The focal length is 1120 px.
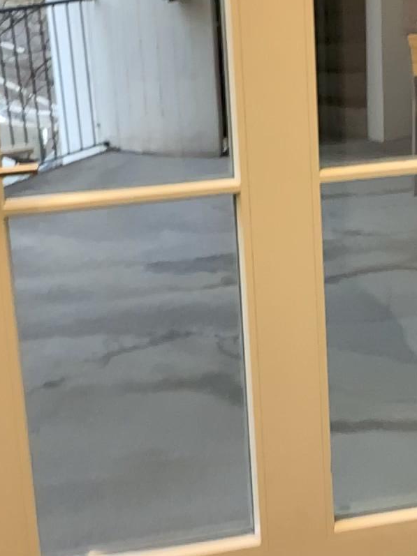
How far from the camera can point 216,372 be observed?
374 centimetres

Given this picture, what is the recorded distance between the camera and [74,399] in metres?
3.59

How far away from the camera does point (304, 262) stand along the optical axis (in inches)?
88.1

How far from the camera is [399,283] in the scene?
12.2 ft

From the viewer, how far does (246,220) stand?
2.21 metres

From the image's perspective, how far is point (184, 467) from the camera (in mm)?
3130

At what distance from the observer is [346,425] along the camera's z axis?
330 centimetres

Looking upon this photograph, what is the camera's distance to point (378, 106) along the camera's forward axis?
3.80 meters

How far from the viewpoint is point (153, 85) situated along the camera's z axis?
455cm
